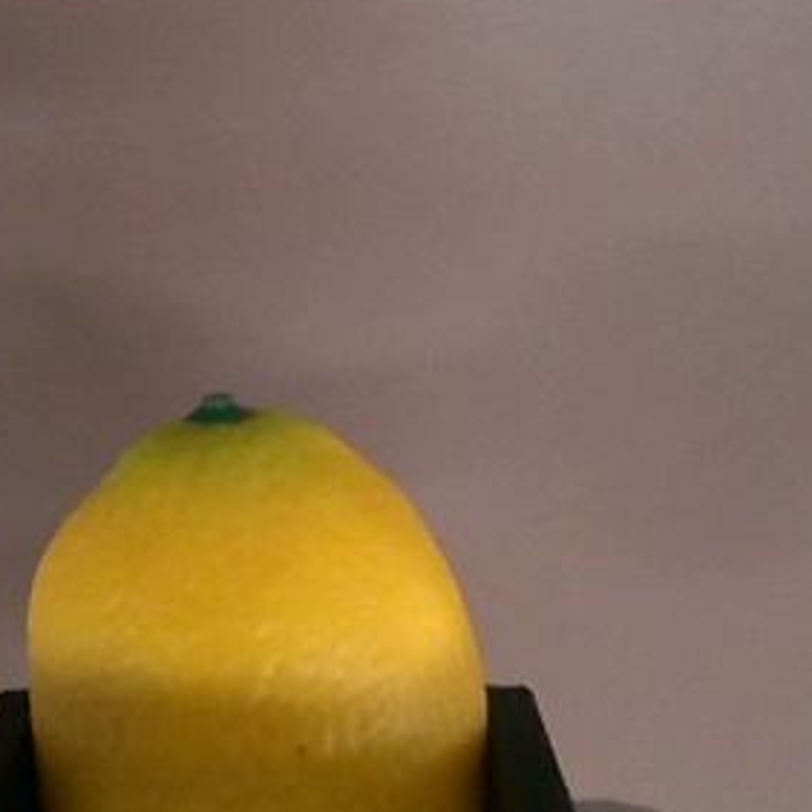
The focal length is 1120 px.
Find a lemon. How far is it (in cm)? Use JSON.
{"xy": [257, 678], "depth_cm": 12.9}
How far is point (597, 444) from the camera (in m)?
0.27
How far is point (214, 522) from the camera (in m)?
0.14
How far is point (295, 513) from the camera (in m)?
0.14
